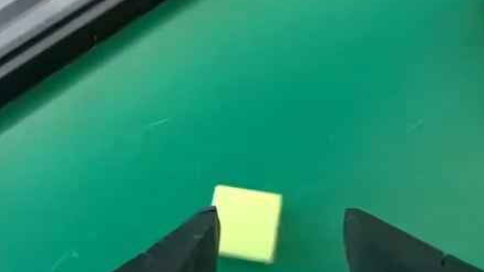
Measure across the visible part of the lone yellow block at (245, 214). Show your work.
Physical size ≈ 3.0 cm
Edges: (239, 257), (249, 189)
Size in pixels = √((249 − 239)² + (257 − 189)²) = 69 px
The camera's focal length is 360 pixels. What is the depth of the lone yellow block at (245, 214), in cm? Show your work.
Distance = focal length × physical size / size in pixels = 360 × 3.0 / 69 = 15.7 cm
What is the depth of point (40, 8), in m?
0.22
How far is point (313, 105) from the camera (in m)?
0.20
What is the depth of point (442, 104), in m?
0.20
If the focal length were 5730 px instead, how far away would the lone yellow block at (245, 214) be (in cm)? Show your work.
Distance = focal length × physical size / size in pixels = 5730 × 3.0 / 69 = 249.1 cm
